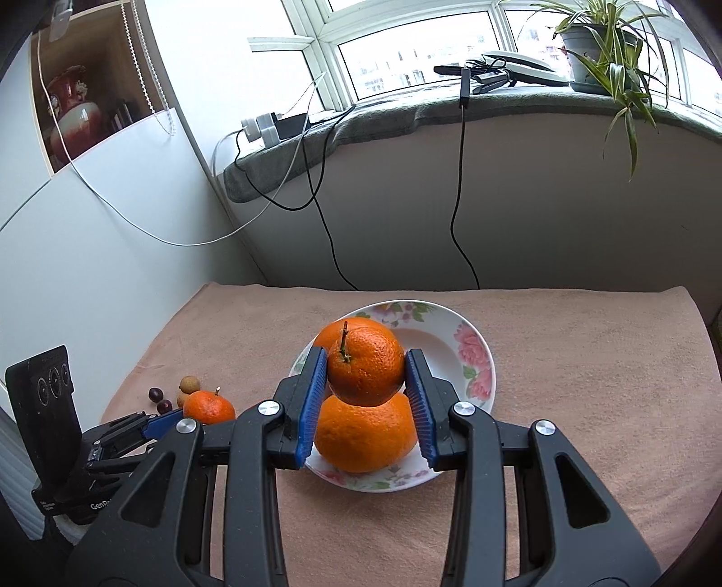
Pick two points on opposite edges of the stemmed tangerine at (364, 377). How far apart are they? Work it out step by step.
Actual size ≈ 3.5 cm
Edges: (360, 406), (371, 328)
Apparent size = √((371 - 360)² + (406 - 328)²) = 79 px
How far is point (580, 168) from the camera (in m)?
0.260
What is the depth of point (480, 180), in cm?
33.3
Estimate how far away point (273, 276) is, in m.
0.669
